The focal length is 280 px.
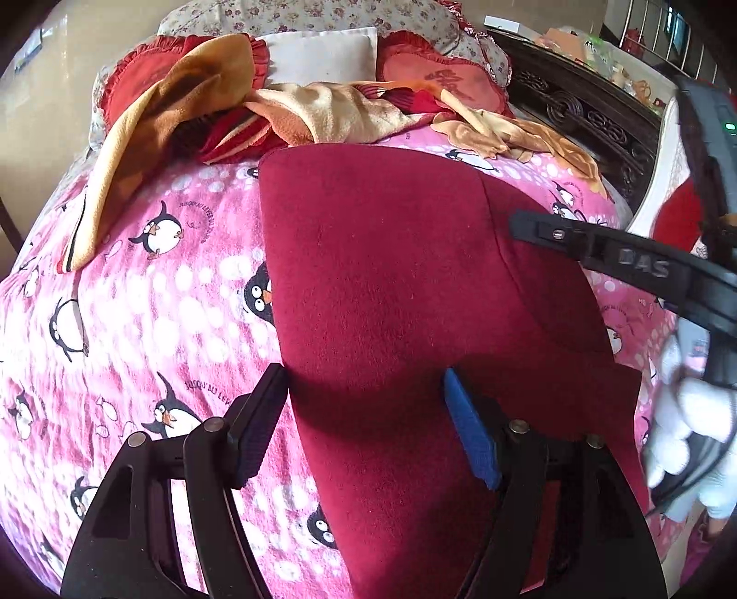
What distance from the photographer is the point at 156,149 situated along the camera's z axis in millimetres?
162

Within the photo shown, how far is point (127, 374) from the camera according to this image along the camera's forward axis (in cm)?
13.6

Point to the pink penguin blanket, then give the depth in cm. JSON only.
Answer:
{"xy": [138, 300], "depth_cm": 14.2}

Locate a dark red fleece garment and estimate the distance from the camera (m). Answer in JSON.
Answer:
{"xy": [392, 286], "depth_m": 0.129}

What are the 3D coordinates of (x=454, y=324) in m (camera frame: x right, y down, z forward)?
(0.042, 0.011, 0.127)

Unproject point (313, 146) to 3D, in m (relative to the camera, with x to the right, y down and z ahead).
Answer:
(-0.032, -0.100, 0.161)

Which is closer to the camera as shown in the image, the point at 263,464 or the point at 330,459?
the point at 330,459

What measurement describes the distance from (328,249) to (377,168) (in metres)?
0.064

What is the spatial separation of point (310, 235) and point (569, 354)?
157mm

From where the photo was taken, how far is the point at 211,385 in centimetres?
14.6

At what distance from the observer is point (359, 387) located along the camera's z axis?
11.1 cm

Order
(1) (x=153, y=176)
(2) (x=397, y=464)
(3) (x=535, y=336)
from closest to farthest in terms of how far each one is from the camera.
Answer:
1. (2) (x=397, y=464)
2. (3) (x=535, y=336)
3. (1) (x=153, y=176)

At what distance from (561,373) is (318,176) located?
0.176 meters

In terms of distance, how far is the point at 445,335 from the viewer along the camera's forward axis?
0.408 ft

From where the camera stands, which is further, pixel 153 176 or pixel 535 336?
pixel 153 176

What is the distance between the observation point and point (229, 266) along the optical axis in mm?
157

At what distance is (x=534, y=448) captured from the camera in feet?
0.203

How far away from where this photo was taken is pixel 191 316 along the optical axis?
14.8 centimetres

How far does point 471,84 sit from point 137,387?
0.884m
